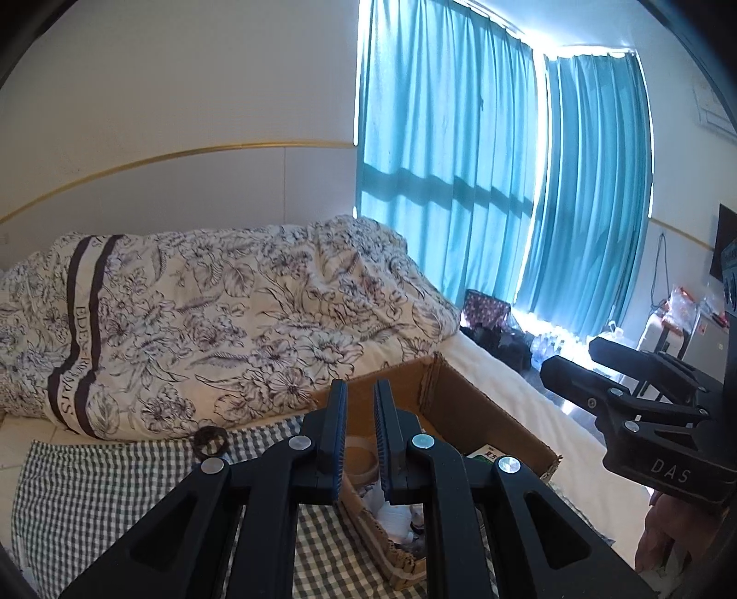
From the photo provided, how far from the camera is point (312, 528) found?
0.327 meters

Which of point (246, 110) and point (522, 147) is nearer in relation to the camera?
point (246, 110)

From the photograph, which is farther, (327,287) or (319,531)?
(327,287)

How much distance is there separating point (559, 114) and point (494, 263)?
1.397 meters

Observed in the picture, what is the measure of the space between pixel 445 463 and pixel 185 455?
53.3cm

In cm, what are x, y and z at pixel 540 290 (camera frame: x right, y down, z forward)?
(152.5, -21.1, 201.1)

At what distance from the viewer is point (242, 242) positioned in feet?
2.422

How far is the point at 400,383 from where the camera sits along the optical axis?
448mm

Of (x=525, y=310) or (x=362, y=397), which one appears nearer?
(x=362, y=397)

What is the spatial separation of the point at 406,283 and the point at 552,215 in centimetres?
185.3

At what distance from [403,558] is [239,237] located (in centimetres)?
81.6

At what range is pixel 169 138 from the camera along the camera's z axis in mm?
806

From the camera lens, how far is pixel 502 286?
2.070 m

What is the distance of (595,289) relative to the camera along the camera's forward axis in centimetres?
153.4

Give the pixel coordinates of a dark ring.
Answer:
[210, 440]

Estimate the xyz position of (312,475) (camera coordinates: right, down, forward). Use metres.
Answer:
(-0.012, 0.042, 0.067)

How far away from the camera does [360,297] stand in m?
0.660

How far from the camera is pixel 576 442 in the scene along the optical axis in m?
0.416

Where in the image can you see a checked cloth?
[106, 489]
